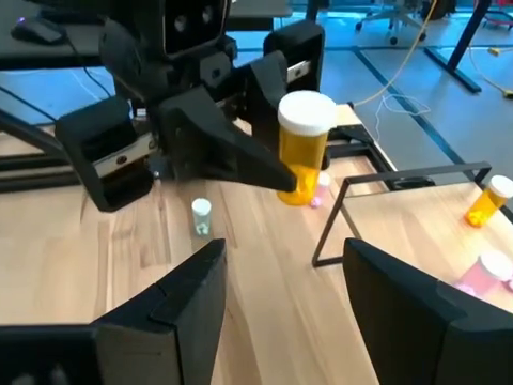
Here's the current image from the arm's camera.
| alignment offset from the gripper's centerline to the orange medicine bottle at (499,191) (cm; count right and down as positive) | (24.5, 7.2) |
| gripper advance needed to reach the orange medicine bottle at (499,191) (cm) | 24.4 |
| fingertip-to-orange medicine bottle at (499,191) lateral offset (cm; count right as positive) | 24.5 |
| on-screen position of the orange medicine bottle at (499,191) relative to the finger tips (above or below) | above |
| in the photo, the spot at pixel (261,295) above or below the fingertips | below |
